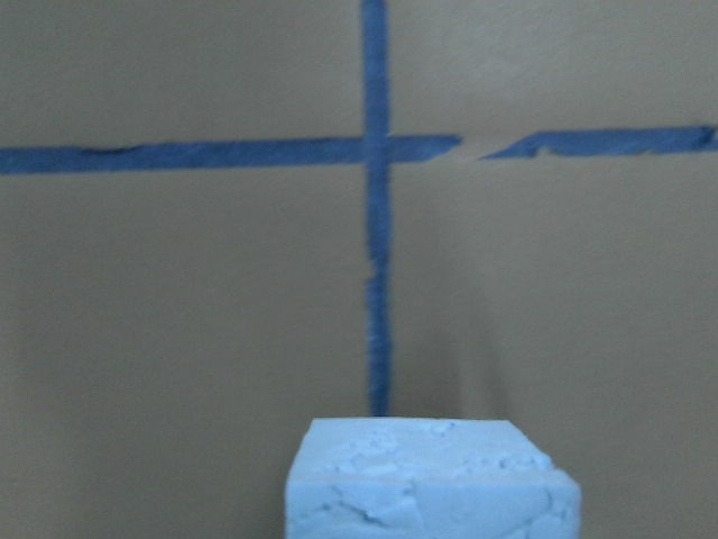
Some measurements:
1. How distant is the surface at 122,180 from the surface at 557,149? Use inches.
6.4 in
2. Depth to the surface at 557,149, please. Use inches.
7.7 in
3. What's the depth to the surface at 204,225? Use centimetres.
19.3 cm
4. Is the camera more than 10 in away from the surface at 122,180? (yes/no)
no
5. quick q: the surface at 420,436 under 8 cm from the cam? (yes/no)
no
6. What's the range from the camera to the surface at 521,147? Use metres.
0.196 m
